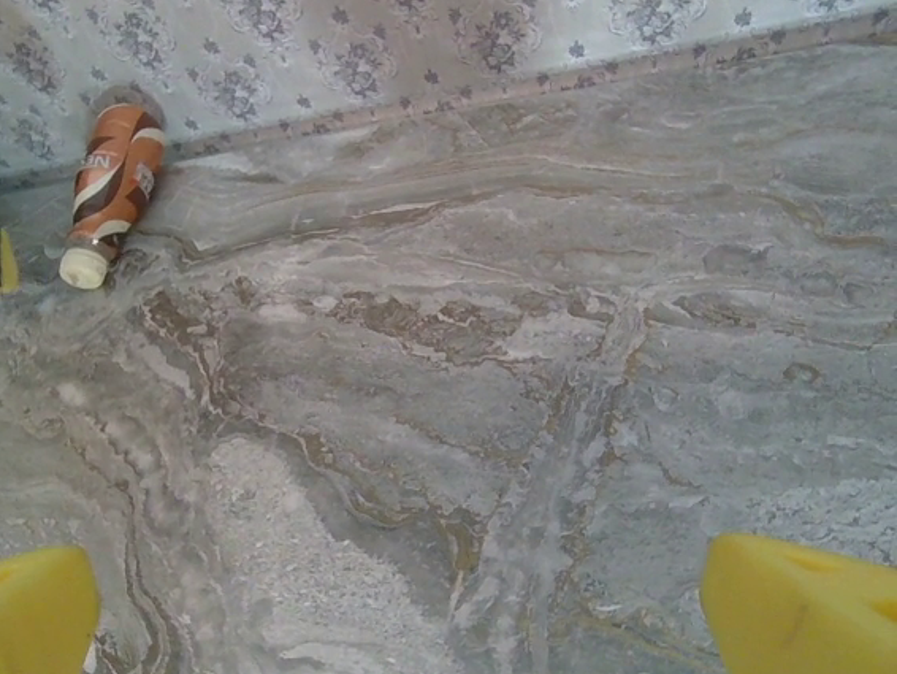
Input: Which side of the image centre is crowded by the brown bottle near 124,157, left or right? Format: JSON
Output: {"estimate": "left"}
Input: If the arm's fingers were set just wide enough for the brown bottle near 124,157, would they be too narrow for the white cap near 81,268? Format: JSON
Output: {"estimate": "no"}
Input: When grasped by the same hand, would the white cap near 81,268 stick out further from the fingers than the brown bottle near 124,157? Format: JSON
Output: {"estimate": "no"}
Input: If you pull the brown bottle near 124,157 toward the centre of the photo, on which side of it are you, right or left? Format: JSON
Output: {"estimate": "right"}
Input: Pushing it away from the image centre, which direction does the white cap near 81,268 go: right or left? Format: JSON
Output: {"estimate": "left"}
